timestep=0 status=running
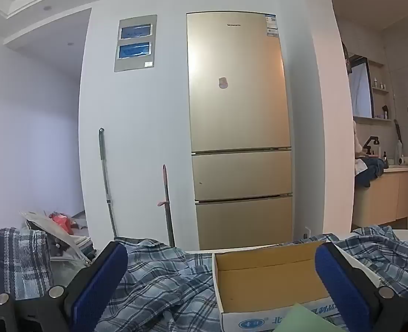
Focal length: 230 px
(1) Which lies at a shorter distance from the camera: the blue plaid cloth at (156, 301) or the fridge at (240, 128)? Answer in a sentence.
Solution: That would be the blue plaid cloth.
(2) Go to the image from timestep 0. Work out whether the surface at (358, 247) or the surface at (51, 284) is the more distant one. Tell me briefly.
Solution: the surface at (358, 247)
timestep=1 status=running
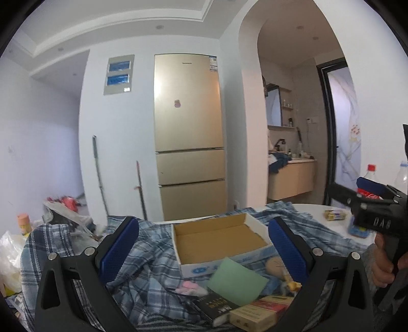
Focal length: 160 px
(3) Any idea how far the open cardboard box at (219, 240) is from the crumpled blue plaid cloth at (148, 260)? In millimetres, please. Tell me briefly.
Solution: ~202 millimetres
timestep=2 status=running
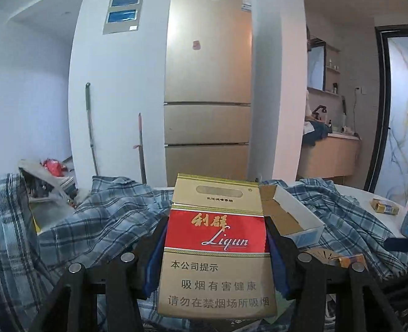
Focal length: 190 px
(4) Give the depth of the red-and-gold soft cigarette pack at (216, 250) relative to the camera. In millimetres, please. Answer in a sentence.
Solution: The red-and-gold soft cigarette pack at (216, 250) sits about 90 millimetres away.
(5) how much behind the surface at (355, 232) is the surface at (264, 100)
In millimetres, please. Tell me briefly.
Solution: Around 1179 millimetres deeper.
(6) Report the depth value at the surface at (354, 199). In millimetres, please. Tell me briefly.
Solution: Looks like 370 millimetres.
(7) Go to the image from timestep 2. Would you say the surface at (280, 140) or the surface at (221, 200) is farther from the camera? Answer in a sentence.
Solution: The surface at (280, 140) is more distant.
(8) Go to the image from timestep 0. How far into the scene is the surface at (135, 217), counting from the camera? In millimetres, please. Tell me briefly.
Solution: Roughly 1670 millimetres from the viewpoint.
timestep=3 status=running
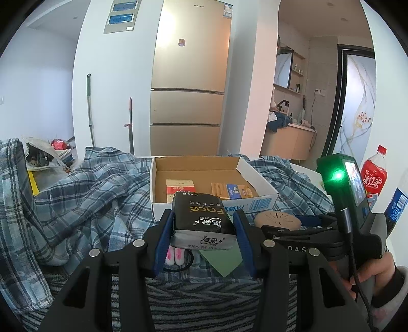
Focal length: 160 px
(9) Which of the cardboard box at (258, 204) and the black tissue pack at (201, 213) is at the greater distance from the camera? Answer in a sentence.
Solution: It would be the cardboard box.
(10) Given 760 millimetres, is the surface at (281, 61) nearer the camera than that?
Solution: Nope.
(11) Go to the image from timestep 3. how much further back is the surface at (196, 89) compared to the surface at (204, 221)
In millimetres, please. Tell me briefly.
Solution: 873 millimetres farther.
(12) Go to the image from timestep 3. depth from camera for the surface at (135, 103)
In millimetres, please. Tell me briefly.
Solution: 1342 millimetres from the camera.
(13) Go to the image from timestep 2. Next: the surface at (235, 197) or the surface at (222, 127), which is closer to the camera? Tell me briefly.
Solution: Going with the surface at (235, 197).
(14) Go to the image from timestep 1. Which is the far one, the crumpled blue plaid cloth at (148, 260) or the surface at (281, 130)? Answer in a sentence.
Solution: It would be the surface at (281, 130).
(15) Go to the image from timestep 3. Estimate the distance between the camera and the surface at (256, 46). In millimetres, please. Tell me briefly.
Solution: Approximately 954 millimetres.
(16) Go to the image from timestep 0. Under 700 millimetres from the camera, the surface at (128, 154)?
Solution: Nope.
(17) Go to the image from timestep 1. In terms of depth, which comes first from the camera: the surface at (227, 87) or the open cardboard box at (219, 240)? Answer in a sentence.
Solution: I'd say the open cardboard box at (219, 240).
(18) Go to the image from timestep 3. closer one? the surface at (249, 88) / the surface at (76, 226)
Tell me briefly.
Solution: The surface at (76, 226), I think.
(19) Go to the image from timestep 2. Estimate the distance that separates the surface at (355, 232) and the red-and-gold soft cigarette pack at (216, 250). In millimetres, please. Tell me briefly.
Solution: Somewhere around 352 millimetres.
